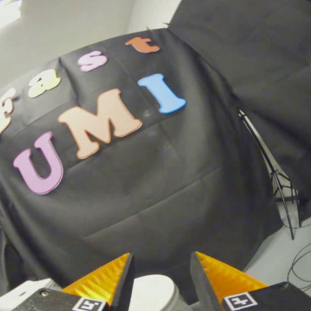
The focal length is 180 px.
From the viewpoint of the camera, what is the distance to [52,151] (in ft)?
2.784

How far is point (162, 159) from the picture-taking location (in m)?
0.863

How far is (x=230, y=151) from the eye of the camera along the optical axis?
895 mm

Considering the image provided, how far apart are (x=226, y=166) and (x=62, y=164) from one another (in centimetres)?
83.9

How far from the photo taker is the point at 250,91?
0.863 metres

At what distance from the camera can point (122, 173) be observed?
83.5 centimetres

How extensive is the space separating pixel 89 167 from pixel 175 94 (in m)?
0.648

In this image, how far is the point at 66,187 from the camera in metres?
0.804

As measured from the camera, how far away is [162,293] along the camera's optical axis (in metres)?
0.314

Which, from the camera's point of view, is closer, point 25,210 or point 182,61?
point 25,210

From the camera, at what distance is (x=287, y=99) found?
0.681m

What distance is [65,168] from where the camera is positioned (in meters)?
0.831

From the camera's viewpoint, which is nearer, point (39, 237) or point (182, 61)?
point (39, 237)

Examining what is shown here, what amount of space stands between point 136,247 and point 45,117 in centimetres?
96.5

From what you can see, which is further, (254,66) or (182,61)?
(182,61)

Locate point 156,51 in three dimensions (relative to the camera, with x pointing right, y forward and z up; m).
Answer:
(-0.004, 1.060, 0.852)

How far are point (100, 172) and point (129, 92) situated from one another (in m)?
0.530

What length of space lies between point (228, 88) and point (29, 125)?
1.247 metres

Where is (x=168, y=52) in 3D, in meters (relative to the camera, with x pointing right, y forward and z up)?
(0.081, 1.062, 0.850)

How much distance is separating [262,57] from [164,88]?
61.0cm

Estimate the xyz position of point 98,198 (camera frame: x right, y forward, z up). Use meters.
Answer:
(-0.275, 0.798, -0.230)
